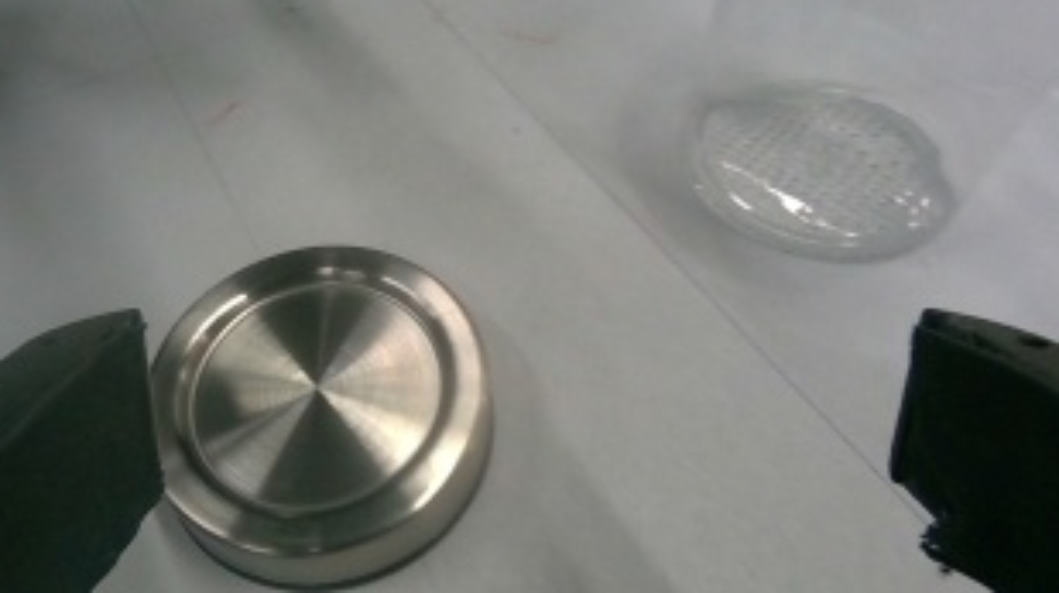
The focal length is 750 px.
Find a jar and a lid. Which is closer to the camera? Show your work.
Jar: at (868, 87), depth ≈ 23.0 cm
Lid: at (323, 406), depth ≈ 15.1 cm
Compare the depths: 15.1 < 23.0
Closer: lid
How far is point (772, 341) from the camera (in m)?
0.177
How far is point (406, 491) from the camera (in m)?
0.140
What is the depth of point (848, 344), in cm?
17.6
